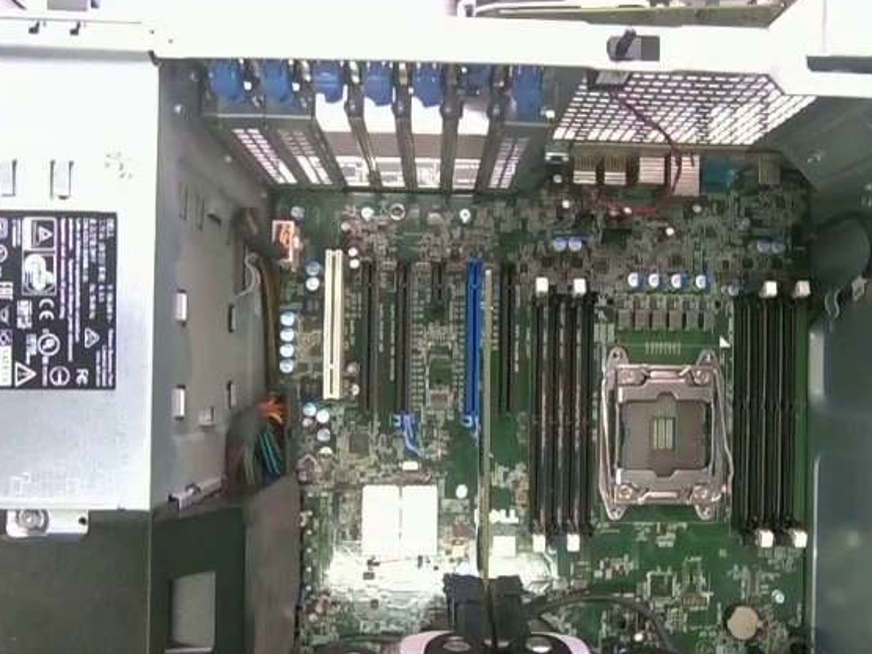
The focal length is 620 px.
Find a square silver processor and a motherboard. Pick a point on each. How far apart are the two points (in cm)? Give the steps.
Square silver processor: at (663, 437), depth ≈ 37.3 cm
Motherboard: at (516, 404), depth ≈ 37.3 cm
Offset in the image plane ≈ 9.2 cm
Depth offset = 37.3 − 37.3 = 0.0 cm
Total distance = √(offset in the image plane² + depth offset²) = √(9.2² + 0.0²) = 9.2 cm
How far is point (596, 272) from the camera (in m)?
0.375
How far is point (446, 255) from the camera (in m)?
0.373
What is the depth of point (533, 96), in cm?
25.4
